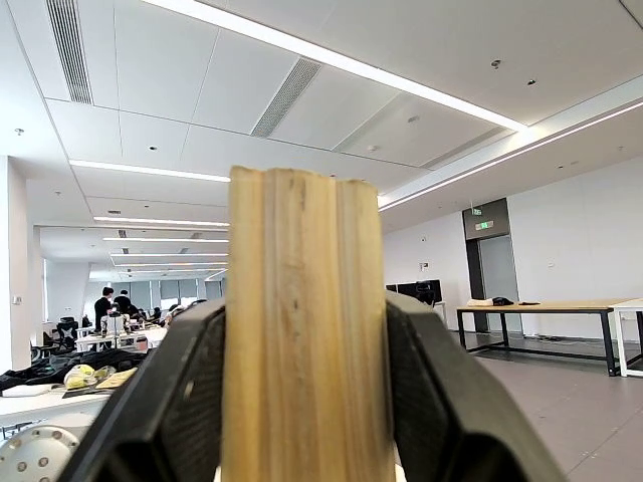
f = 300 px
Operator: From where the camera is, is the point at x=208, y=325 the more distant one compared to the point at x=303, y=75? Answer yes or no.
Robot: no
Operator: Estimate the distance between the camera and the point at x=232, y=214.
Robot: Roughly 81 mm from the viewpoint.
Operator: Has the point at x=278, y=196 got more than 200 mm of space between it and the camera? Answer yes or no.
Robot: no
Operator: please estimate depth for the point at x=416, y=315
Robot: Looks like 71 mm.
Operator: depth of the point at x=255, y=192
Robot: 80 mm or so.
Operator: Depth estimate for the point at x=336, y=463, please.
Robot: That's 74 mm.
